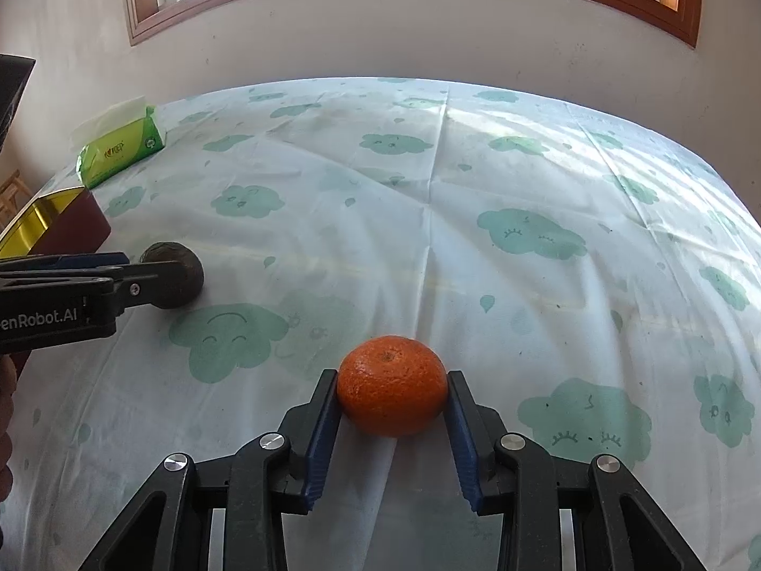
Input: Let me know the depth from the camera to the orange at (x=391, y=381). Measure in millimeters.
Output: 100 mm
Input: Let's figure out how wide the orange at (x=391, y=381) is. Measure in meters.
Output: 0.036 m
